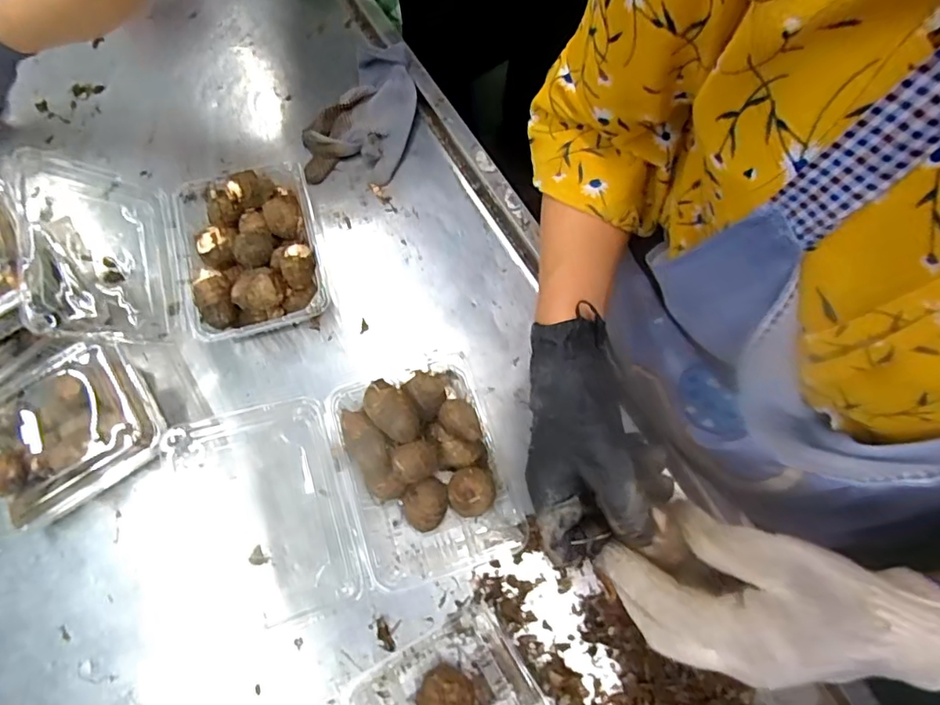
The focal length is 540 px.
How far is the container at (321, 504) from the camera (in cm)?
46.5
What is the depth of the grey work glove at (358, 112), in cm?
60.3
